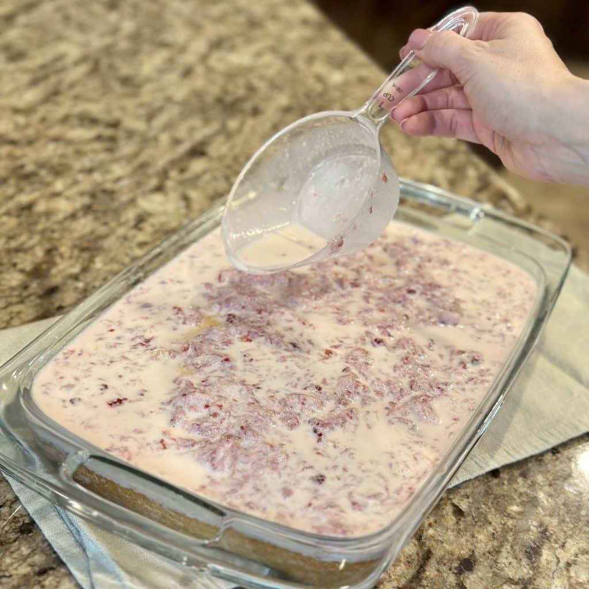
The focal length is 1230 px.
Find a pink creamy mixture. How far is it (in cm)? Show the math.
Pixel: (295, 374)
Endpoints: (44, 409), (514, 339)
Size in pixels = sqrt((514 - 44)^2 + (409 - 339)^2) = 475 px
Actual size ≈ 24.5 cm
Depth = focal length * actual size / size in pixels = 1230 * 24.5 / 475 = 63.4 cm
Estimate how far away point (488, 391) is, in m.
0.639
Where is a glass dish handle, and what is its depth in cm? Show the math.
Pixel: (137, 498)
Endpoints: (58, 470), (222, 530)
Size in pixels = sqrt((222 - 58)^2 + (530 - 470)^2) = 175 px
Actual size ≈ 8.0 cm
Depth = focal length * actual size / size in pixels = 1230 * 8.0 / 175 = 56.2 cm
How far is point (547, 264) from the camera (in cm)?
74.8
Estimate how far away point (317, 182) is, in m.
0.707
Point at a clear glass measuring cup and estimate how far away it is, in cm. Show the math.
Pixel: (325, 178)
Endpoints: (240, 268), (475, 11)
Size in pixels = sqrt((475 - 240)^2 + (268 - 11)^2) = 348 px
Actual size ≈ 19.7 cm
Depth = focal length * actual size / size in pixels = 1230 * 19.7 / 348 = 69.6 cm
